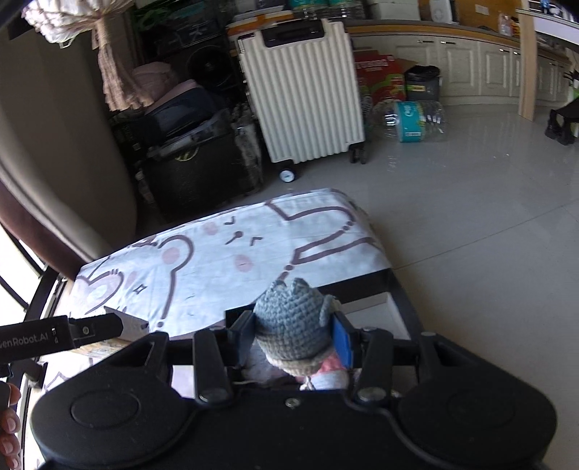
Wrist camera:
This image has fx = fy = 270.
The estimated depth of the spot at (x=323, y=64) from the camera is 68.6 centimeters.
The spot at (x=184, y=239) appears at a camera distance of 53.2 centimeters.
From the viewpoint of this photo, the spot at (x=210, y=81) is 107.9 centimeters away.
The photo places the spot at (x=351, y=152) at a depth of 91.5 centimeters.
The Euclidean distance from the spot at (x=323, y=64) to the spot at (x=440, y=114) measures 53.4 centimeters.
